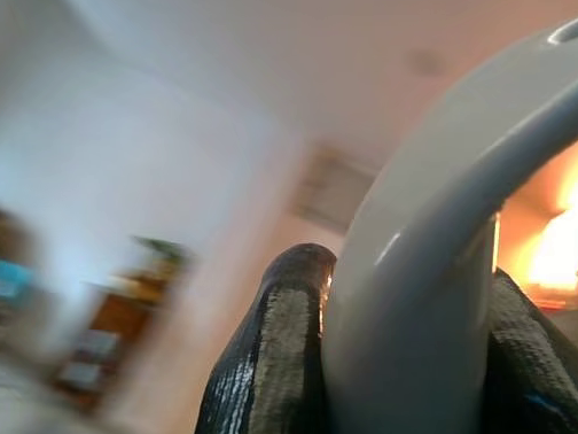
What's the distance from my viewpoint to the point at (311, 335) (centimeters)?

6.4

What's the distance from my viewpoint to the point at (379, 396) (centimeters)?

5.7

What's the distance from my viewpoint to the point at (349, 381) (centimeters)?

5.8

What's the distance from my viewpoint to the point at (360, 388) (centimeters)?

5.7

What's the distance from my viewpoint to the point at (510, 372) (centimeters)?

5.6

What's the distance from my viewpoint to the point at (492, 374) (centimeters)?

5.8

